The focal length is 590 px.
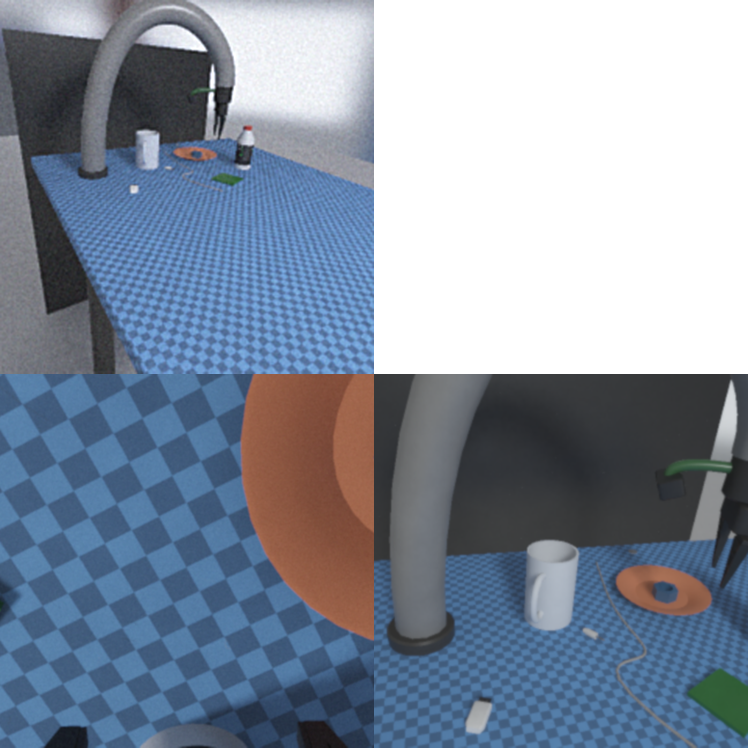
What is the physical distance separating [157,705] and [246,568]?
0.07 m

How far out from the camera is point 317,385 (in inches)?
8.08

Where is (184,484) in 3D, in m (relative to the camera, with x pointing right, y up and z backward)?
(-0.001, 0.029, -0.226)

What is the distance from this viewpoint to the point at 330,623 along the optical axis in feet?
0.82

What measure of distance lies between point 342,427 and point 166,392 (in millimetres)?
65

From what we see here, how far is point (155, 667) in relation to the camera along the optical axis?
10.04 inches

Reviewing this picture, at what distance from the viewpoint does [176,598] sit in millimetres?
243

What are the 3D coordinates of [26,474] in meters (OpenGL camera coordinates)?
(-0.061, 0.033, -0.221)

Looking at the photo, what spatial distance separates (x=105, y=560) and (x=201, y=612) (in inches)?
1.80

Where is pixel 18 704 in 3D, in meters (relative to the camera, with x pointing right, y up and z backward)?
(-0.074, -0.064, -0.259)

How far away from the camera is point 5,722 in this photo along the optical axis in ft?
0.86

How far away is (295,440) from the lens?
0.21 m

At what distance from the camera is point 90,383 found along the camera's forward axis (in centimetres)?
21.0

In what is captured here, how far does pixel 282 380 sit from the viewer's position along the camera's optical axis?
0.20 metres

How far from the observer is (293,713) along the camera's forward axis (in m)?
0.27
